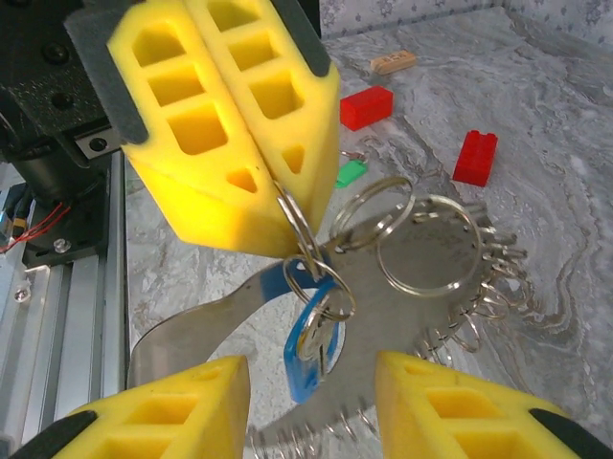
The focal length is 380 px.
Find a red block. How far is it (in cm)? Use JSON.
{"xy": [362, 109], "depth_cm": 43.2}
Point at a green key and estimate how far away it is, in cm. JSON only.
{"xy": [354, 169], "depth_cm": 39.1}
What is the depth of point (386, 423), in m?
0.08
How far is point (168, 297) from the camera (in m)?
0.30
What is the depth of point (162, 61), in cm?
8.8
